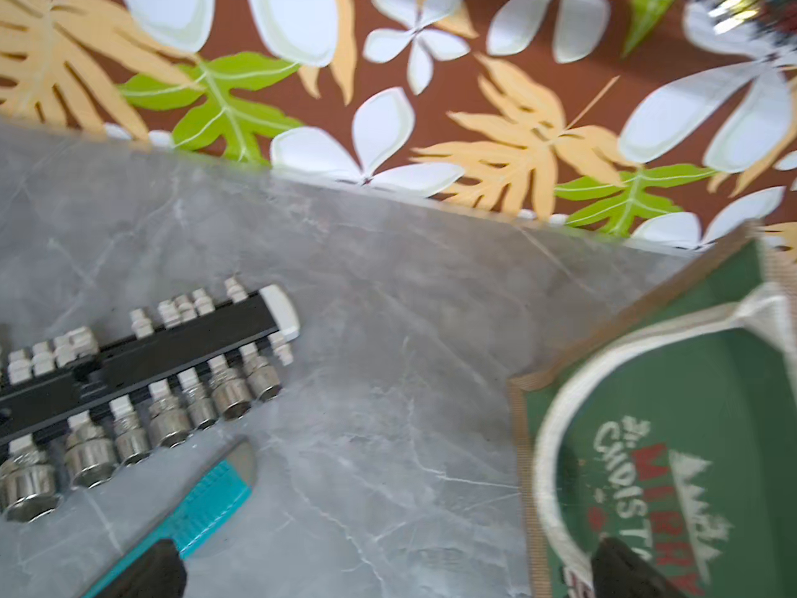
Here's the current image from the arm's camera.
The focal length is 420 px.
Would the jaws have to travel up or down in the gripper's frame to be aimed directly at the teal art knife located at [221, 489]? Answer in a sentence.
To aim directly at the teal art knife located at [221, 489], the end effector must shift, in its own frame, down.
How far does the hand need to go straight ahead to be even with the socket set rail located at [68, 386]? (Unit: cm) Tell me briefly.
19.0 centimetres ahead.
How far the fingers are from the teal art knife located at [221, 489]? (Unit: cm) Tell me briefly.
My estimate: 24.1 centimetres.
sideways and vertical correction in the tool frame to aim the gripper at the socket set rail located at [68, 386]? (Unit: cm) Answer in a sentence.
You'd move 23.0 centimetres to the left and 8.3 centimetres down.
